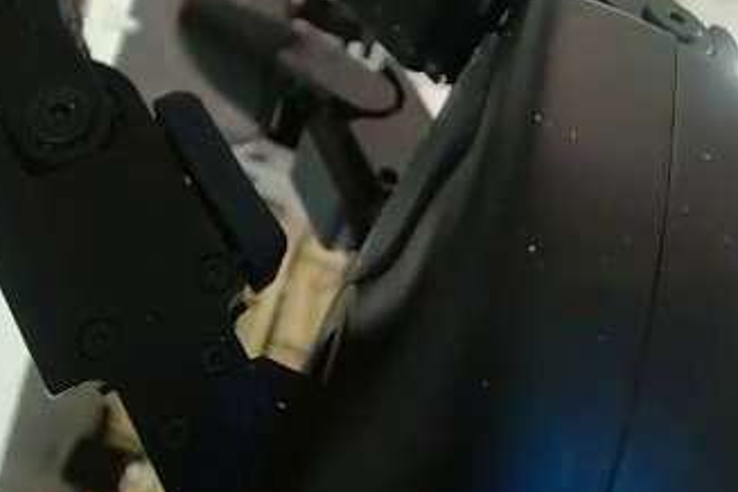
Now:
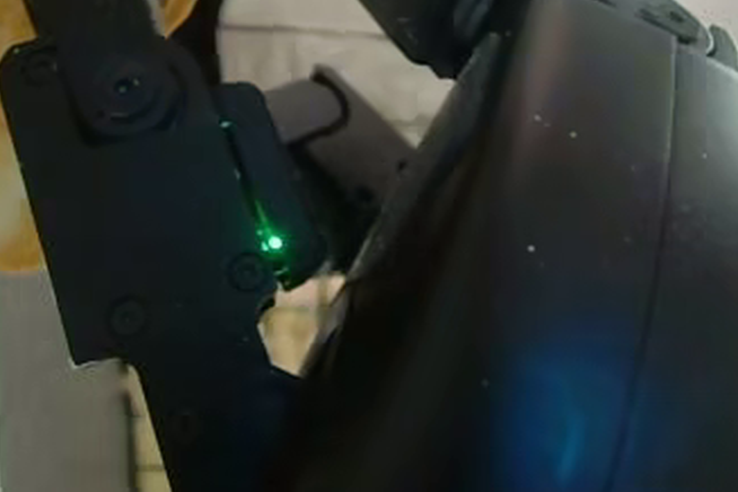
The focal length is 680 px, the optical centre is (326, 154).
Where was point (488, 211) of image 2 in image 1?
on the gripper
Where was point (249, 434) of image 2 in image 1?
on the gripper
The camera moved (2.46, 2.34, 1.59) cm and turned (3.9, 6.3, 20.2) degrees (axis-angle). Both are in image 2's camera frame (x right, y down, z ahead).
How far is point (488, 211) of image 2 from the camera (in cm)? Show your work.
Same point in image 1: it moves with the camera, so can't triangulate
Depth by eye ~ 6.2 cm
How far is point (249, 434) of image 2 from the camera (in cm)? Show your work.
Same point in image 1: it moves with the camera, so can't triangulate
Depth by eye ~ 6.8 cm
